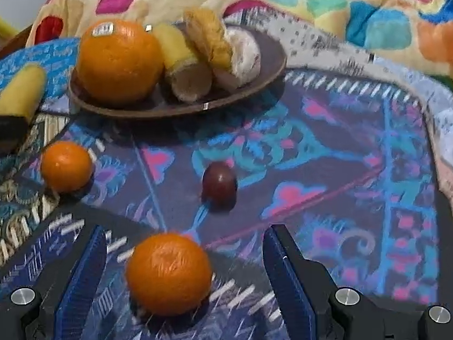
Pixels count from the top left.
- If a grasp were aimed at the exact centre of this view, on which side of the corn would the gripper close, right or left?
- Right
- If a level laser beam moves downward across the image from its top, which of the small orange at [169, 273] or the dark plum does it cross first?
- The dark plum
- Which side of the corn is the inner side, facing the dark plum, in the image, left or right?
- Right
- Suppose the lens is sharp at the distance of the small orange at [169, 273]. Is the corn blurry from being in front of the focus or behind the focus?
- Behind the focus
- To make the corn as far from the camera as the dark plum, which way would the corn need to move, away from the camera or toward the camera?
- Toward the camera
